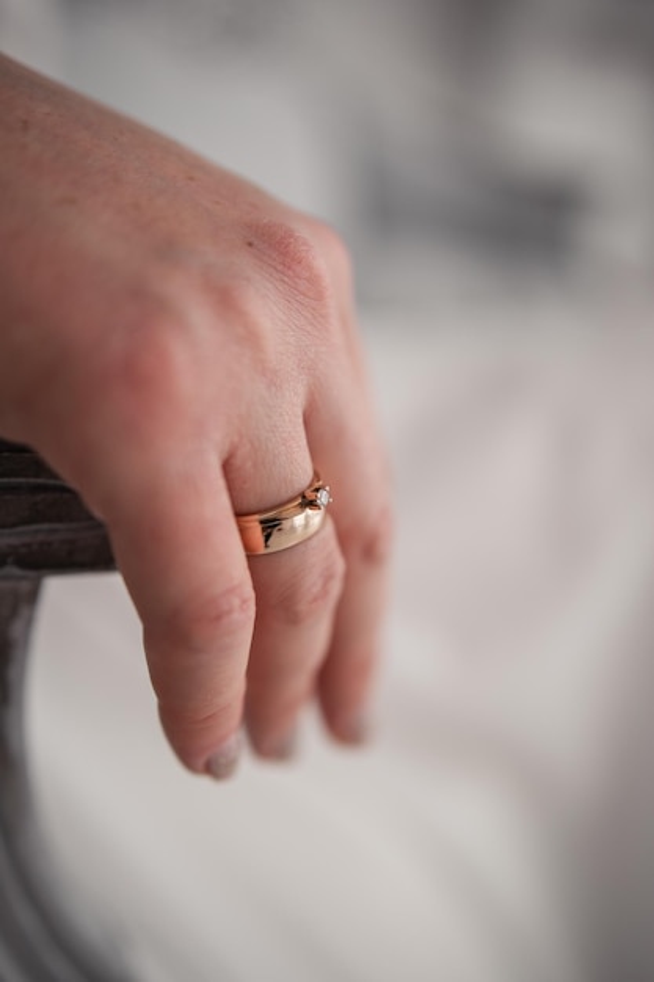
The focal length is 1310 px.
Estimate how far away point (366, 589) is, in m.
0.312
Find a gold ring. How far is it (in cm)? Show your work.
Location: (286, 521)
Edges: (243, 546), (330, 494)
Size in the image = √((330 - 243)² + (546 - 494)²) = 101 px
Physical size ≈ 2.0 cm
Depth = focal length × physical size / size in the image = 1310 × 2.0 / 101 = 25.9 cm
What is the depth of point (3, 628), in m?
0.273
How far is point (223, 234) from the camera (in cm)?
26.4
